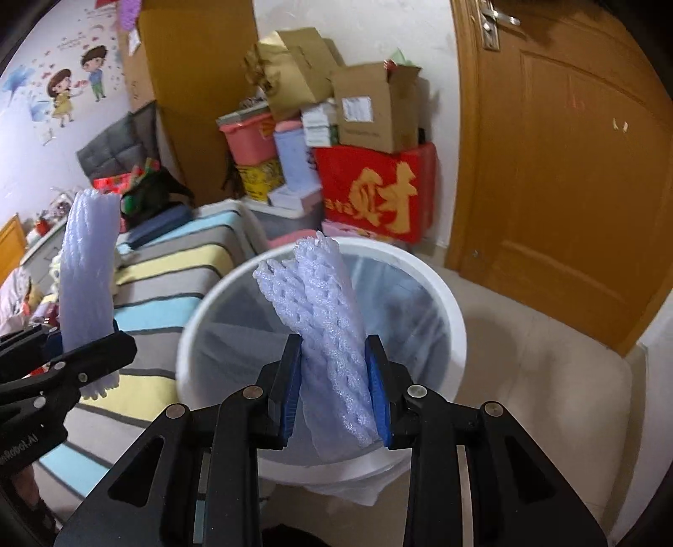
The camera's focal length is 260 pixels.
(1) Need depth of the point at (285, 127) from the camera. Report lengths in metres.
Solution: It's about 0.834 m away.
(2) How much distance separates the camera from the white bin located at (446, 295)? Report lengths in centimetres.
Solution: It's 19.6 cm away.
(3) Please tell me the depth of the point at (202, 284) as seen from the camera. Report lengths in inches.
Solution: Maybe 10.6 in.
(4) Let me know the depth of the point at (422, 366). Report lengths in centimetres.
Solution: Its depth is about 22.5 cm.
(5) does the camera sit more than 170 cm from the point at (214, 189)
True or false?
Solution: false
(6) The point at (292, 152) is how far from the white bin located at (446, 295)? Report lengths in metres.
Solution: Estimated: 0.876 m.
